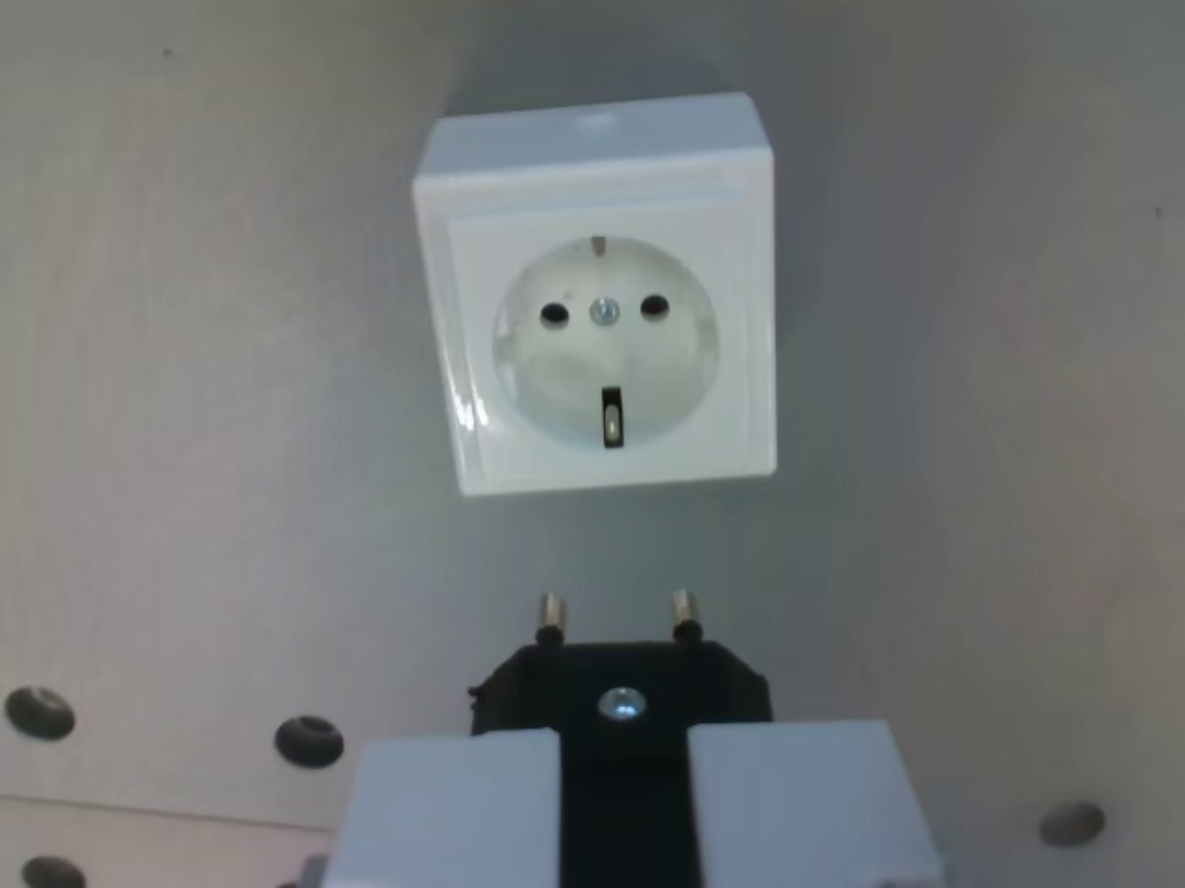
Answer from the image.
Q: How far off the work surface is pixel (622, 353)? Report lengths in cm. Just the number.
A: 3.4
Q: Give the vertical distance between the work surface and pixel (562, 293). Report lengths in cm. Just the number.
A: 3.5
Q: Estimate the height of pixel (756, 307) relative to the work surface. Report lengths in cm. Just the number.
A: 5.0
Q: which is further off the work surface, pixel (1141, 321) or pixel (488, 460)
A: pixel (488, 460)
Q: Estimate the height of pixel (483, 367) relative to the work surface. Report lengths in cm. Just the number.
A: 5.0
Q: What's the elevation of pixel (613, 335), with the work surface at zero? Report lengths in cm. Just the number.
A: 3.4
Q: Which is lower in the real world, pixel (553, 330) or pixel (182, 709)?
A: pixel (182, 709)
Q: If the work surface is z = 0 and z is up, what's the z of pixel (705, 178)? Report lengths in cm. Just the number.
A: 4.9
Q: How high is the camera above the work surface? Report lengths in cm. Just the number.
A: 23.8
